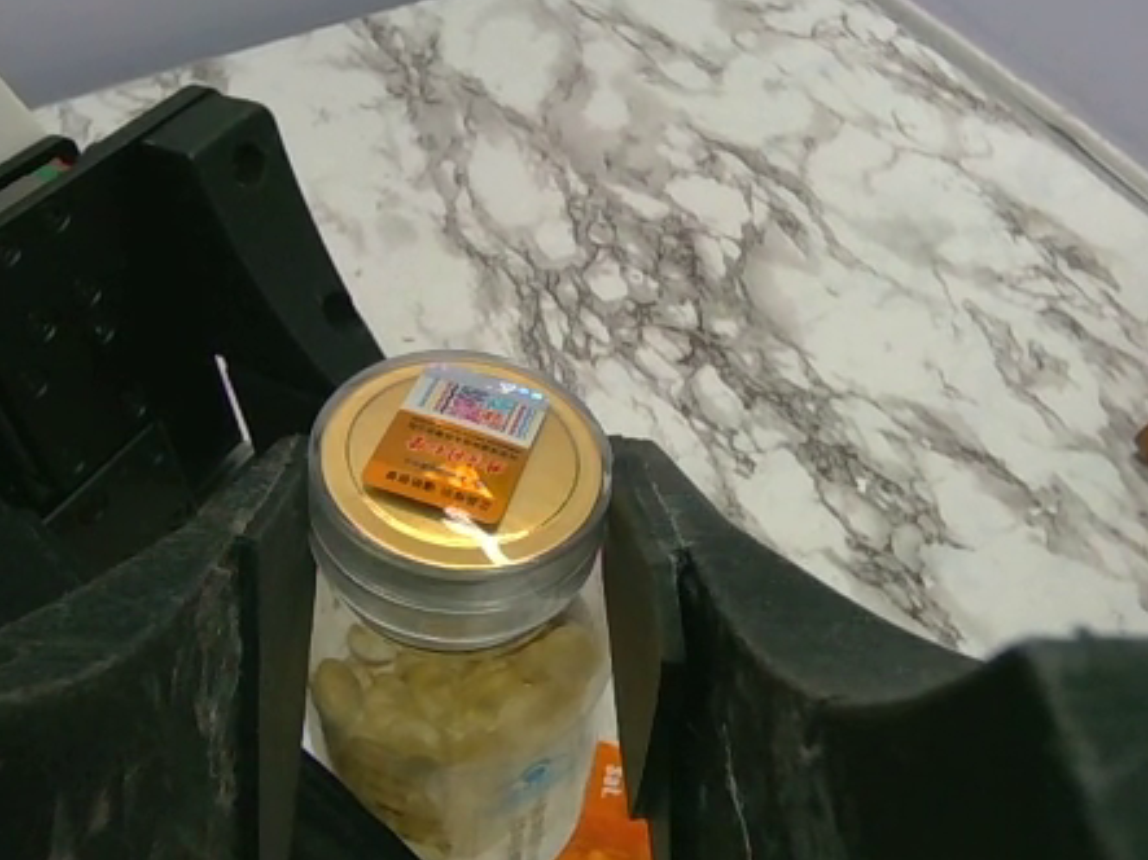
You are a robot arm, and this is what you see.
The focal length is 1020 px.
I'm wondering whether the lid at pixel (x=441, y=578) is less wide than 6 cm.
Yep
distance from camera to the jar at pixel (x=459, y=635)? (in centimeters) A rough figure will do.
13 cm
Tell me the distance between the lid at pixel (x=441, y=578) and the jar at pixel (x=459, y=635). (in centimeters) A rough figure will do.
1 cm
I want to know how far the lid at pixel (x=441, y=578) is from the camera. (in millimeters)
120 mm
